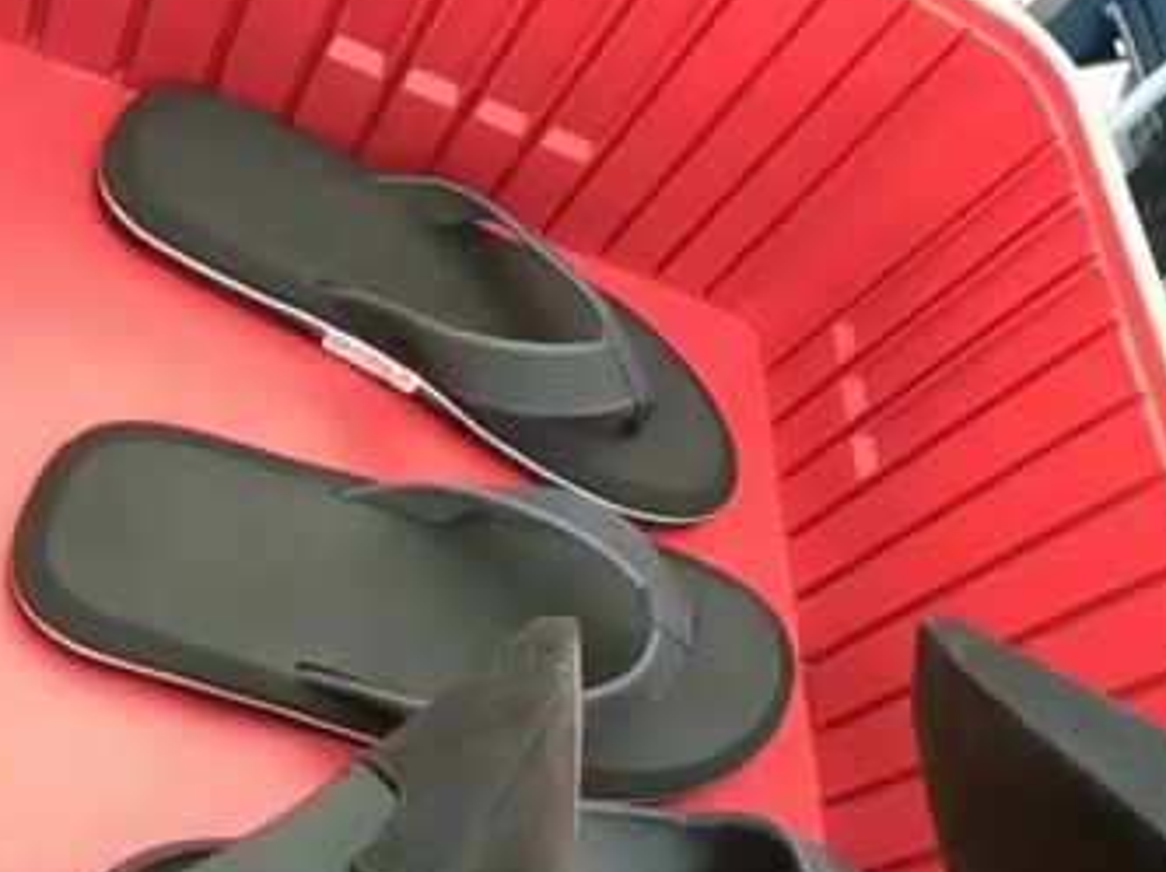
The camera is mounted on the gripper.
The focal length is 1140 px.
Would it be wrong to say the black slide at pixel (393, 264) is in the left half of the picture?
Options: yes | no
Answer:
no
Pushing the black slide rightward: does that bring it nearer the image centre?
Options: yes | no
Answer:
yes
